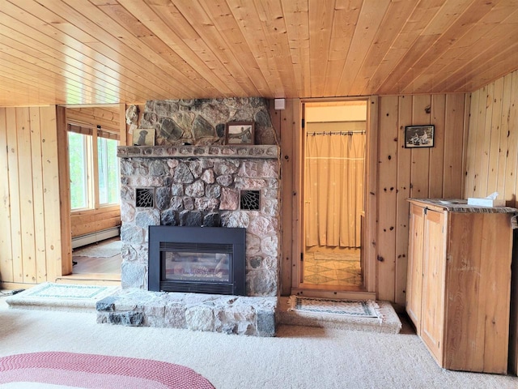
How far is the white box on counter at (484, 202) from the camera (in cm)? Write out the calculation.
Edges: (467, 202), (505, 203)
Real size ≈ 26.7 cm
Size in pixels = √((505 - 467)² + (203 - 202)²) = 38 px
Focal length ≈ 300 px
Depth = focal length · real size / size in pixels = 300 · 26.7 / 38 = 210.8 cm
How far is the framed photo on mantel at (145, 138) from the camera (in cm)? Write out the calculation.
Edges: (132, 137), (155, 137)
Real size ≈ 24.2 cm
Size in pixels = 155 - 132 = 23 px
Depth = focal length · real size / size in pixels = 300 · 24.2 / 23 = 315.7 cm
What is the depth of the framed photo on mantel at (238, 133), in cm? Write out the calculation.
Edges: (225, 132), (254, 132)
Real size ≈ 29.6 cm
Size in pixels = 254 - 225 = 29 px
Depth = focal length · real size / size in pixels = 300 · 29.6 / 29 = 306.2 cm
